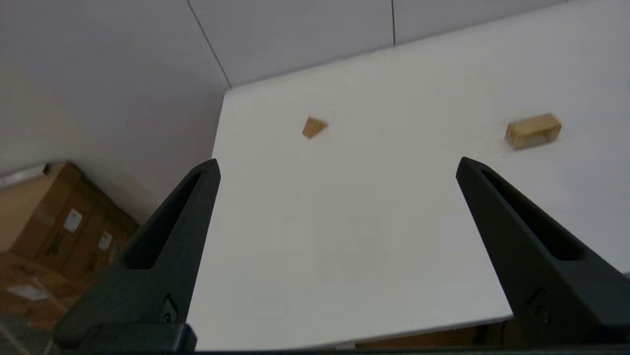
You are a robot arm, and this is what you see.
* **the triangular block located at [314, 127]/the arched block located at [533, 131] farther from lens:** triangular block
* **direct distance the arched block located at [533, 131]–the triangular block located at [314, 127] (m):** 0.348
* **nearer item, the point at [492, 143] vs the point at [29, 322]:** point at [492, 143]
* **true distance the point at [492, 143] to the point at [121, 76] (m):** 0.789
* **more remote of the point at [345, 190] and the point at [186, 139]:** point at [186, 139]
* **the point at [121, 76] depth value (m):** 0.730
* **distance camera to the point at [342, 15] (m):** 0.666
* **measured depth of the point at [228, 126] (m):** 0.665
